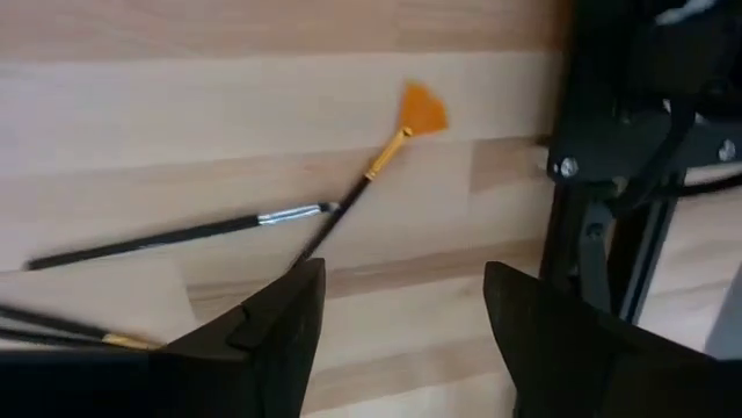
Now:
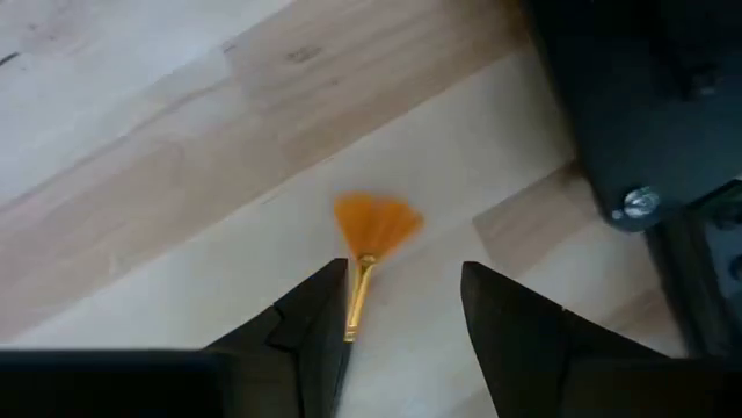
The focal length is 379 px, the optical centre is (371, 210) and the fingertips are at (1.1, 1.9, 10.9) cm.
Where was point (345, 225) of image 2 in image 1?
[404, 101]
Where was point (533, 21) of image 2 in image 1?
[574, 38]
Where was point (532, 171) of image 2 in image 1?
[518, 128]
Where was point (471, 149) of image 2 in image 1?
[494, 96]
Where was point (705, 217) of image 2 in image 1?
[591, 195]
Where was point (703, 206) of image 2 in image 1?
[592, 188]
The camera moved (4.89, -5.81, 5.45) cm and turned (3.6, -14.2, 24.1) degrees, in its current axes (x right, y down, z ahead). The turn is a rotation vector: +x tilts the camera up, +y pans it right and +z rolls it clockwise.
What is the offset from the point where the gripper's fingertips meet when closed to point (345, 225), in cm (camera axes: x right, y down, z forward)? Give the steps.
Match in image 1: (404, 101)
Lens distortion: small
With the camera's turn undone = (404, 101) rotated by (-3.6, 14.2, -24.1) degrees = (454, 98)
Shift in y = 98 − 225 = -127 px
Pixels from centre = 98 − 210 = -112 px
Depth = (focal length × move down − pixels from centre × move ahead) / shift = (379 × (-5.81) − (-112) × 5.45) / (-127) = (-2201.99 − (-610.4)) / (-127) = -1591.59 / (-127) = 12.5 cm
Right of the camera = (x − centre x) × depth / focal length = (345 − 371) × 12.5 / 379 = -0.9 cm
Down from the camera = (y − centre y) × depth / focal length = (225 − 210) × 12.5 / 379 = 0.5 cm
From the fingertips = (right, down, depth) − fingertips = (-0.9, 0.5, 12.5) − (1.1, 1.9, 10.9) = (-2.0, -1.4, 1.6) cm
Between the fingers? no
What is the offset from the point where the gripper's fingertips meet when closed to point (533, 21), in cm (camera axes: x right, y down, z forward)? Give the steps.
Match in image 1: (574, 38)
Lens distortion: small
With the camera's turn undone = (574, 38) rotated by (-3.6, 14.2, -24.1) degrees = (601, -54)
Shift in y = -54 − 21 = -75 px
Pixels from centre = -54 − 210 = -264 px
Depth = (focal length × move down − pixels from centre × move ahead) / shift = (379 × (-5.81) − (-264) × 5.45) / (-75) = (-2201.99 − (-1438.8)) / (-75) = -763.19 / (-75) = 10.2 cm
Right of the camera = (x − centre x) × depth / focal length = (533 − 371) × 10.2 / 379 = 4.4 cm
Down from the camera = (y − centre y) × depth / focal length = (21 − 210) × 10.2 / 379 = -5.1 cm
From the fingertips = (right, down, depth) − fingertips = (4.4, -5.1, 10.2) − (1.1, 1.9, 10.9) = (3.3, -7.0, -0.7) cm
Between the fingers? no
